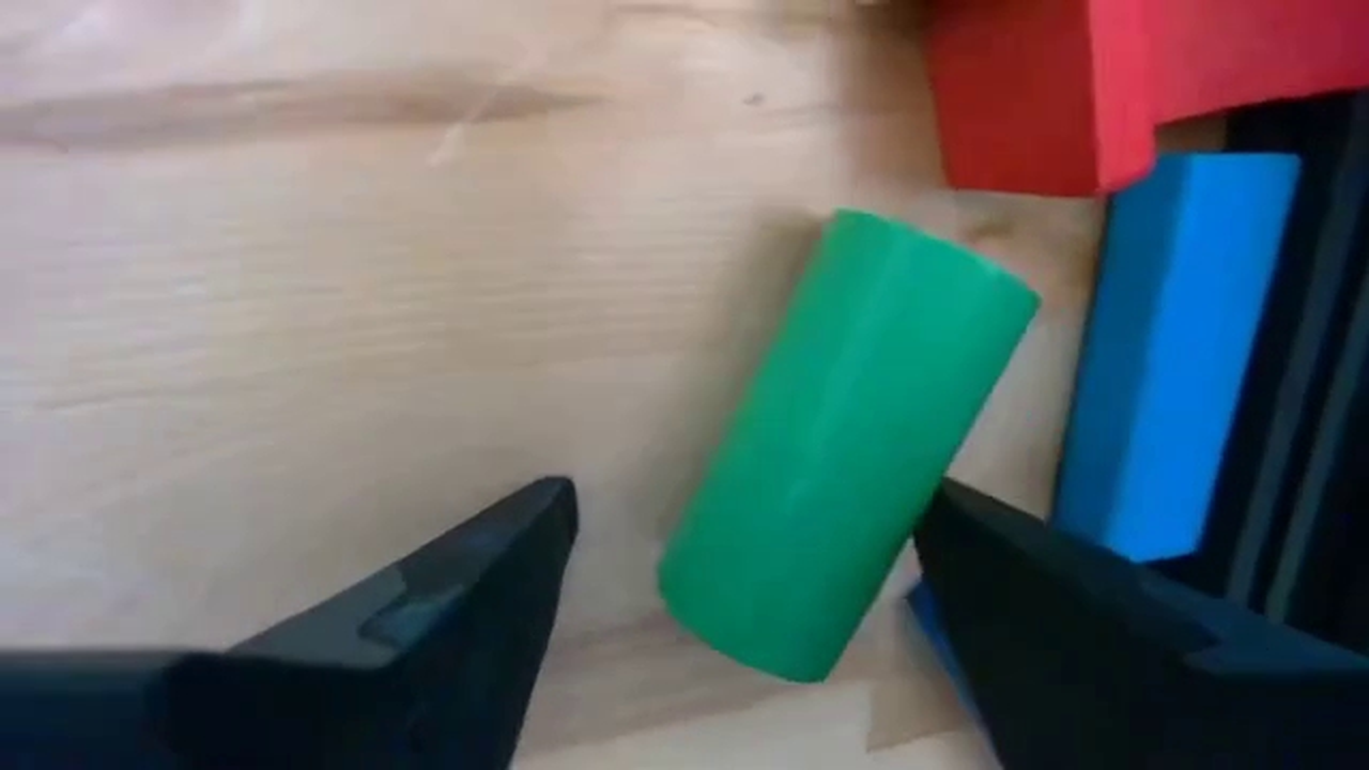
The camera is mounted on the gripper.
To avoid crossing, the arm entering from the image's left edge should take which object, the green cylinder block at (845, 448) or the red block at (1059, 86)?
The green cylinder block
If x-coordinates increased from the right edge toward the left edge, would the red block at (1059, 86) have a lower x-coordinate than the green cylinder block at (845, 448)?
Yes
